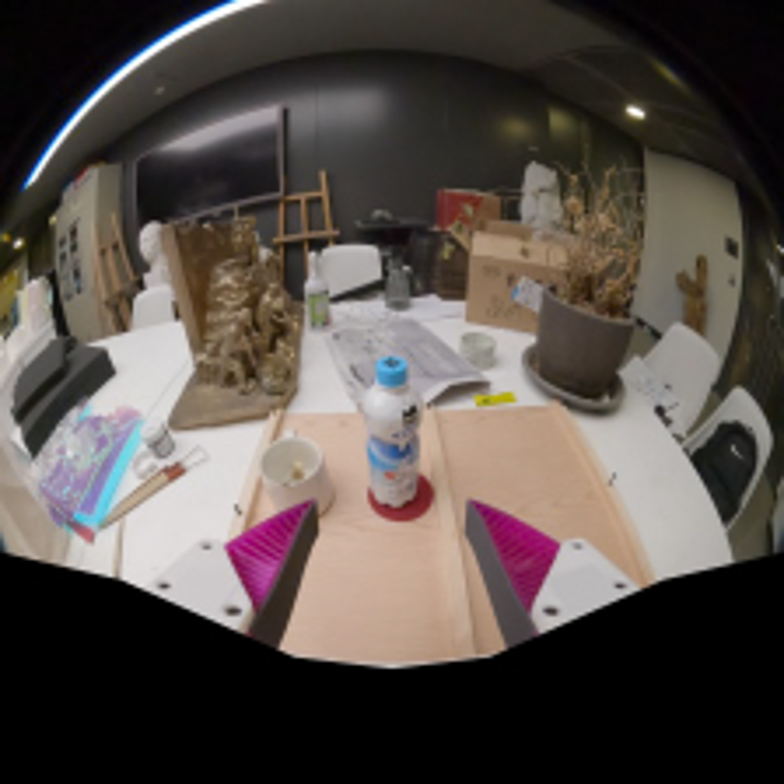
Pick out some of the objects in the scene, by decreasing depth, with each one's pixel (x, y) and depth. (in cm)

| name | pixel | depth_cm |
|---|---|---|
| wooden easel | [306, 236] | 203.9 |
| white chair | [344, 267] | 165.5 |
| white chair | [152, 306] | 142.6 |
| plastic bottle | [316, 292] | 77.6 |
| cardboard box | [498, 260] | 76.4 |
| newspaper | [432, 365] | 66.3 |
| gray plant pot | [575, 351] | 51.3 |
| brown relief sculpture | [243, 327] | 50.3 |
| small glass jar | [159, 442] | 42.6 |
| white mug | [292, 470] | 42.3 |
| red round coaster | [425, 491] | 40.8 |
| wooden board | [376, 589] | 29.6 |
| plastic bottle | [390, 404] | 29.5 |

